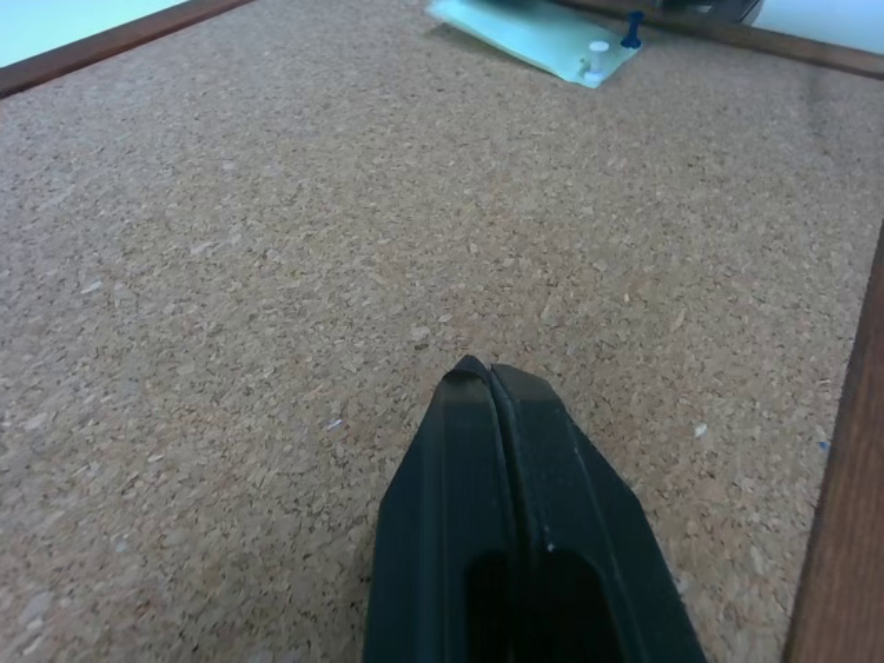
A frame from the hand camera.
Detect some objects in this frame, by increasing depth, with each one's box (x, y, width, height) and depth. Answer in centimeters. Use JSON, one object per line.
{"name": "cork board", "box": [0, 0, 884, 662], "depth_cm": 13.2}
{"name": "white push pin", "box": [583, 40, 26, 43], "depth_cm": 19.7}
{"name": "blue push pin", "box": [620, 11, 24, 37], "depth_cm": 21.3}
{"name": "light green paper", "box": [428, 0, 209, 88], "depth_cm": 21.3}

